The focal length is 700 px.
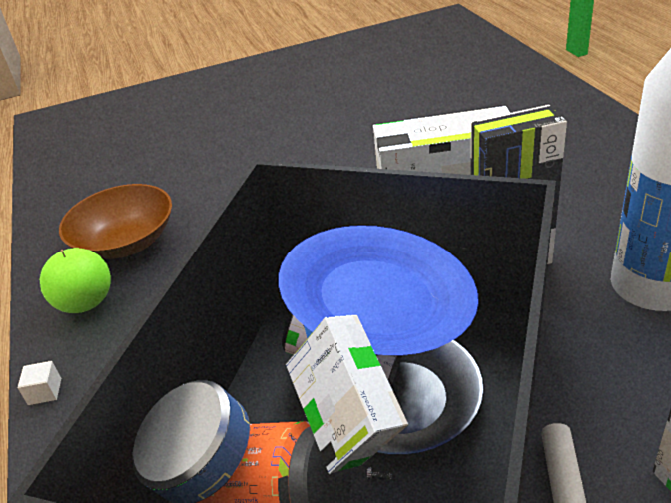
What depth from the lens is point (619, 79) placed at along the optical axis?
2.38m

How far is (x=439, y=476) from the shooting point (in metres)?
0.60

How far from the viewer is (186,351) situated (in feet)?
2.02

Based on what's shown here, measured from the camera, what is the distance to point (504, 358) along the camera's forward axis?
69.6cm

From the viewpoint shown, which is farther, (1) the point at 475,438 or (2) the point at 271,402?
(2) the point at 271,402

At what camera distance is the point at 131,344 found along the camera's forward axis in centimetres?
53.4

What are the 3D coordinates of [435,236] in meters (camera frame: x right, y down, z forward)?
(0.101, -0.016, 0.707)

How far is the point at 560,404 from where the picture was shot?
0.65 m

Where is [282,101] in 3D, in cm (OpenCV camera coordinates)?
(-9.1, -25.7, 120.0)

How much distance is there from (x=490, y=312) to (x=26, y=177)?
0.76 metres

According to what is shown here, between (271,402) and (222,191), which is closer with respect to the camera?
(271,402)

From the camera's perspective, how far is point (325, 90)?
1215 millimetres

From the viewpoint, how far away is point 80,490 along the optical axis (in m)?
0.49

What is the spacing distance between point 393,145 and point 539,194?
25.3 centimetres

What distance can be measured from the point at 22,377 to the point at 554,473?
0.52 metres

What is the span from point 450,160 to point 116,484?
53.6cm

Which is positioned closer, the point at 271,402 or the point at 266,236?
the point at 271,402
